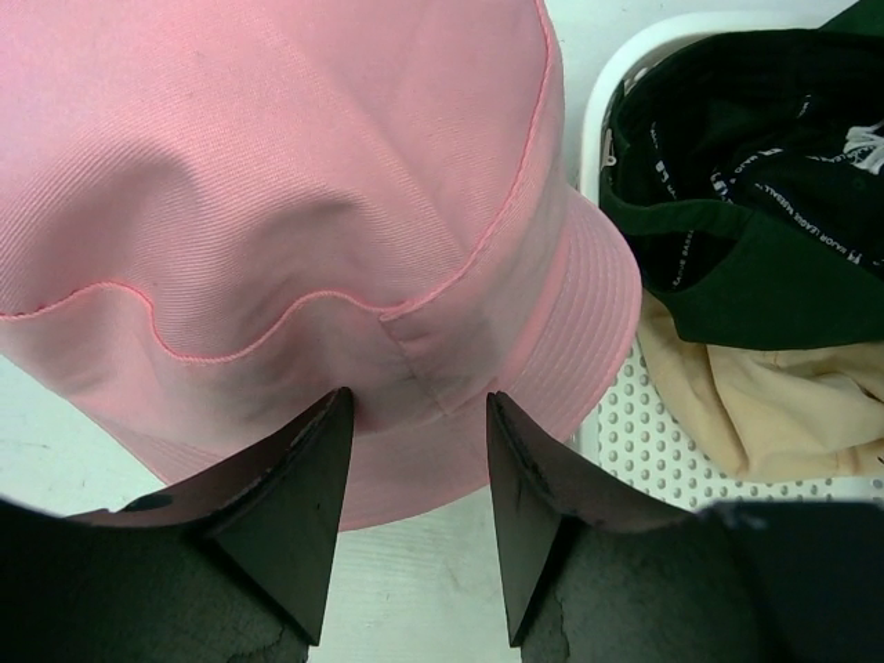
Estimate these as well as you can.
Making a collage where they overlap and the real depth order is kept, which of the green hat at (743, 185) or the pink hat at (271, 203) goes behind?
Answer:
the green hat
In a depth map where nearer surfaces are rendered brighter, which of the pink hat at (271, 203) or the green hat at (743, 185) would appear brighter?
Answer:
the pink hat
If the pink hat at (271, 203) were nudged slightly leftward in the image, would it get farther sideways from the green hat at (743, 185)?
Answer:
yes
If the robot grabbed the green hat at (743, 185) when it meant to grab the pink hat at (271, 203), did it err to the right or left?
Answer:
right
